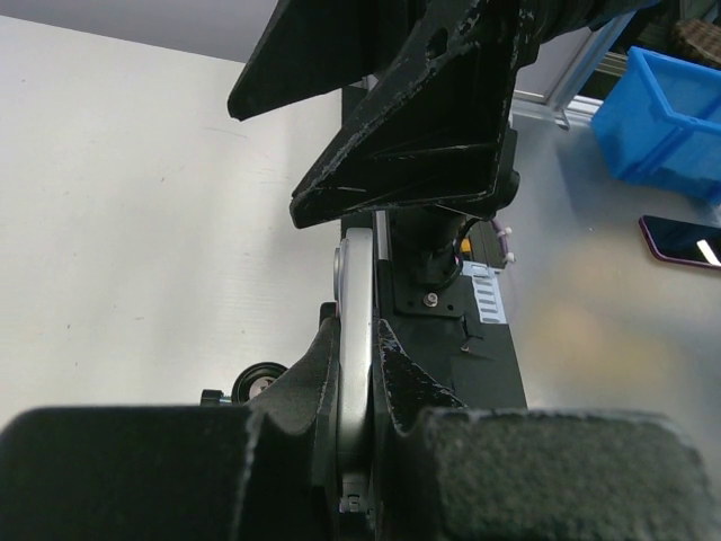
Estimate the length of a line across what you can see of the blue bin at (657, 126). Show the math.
Actual span ≈ 17.1 cm
Opposite edges: (650, 185), (681, 61)
Span in pixels = sqrt((681 - 650)^2 + (185 - 61)^2) = 128 px
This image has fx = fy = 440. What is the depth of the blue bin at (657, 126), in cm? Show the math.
Depth = focal length * actual span / span in pixels = 440 * 17.1 / 128 = 58.8 cm
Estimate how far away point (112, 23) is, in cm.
56.1
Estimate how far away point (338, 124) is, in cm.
54.2
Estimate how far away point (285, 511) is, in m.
0.052
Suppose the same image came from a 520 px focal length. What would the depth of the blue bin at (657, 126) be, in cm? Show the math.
Depth = focal length * actual span / span in pixels = 520 * 17.1 / 128 = 69.5 cm
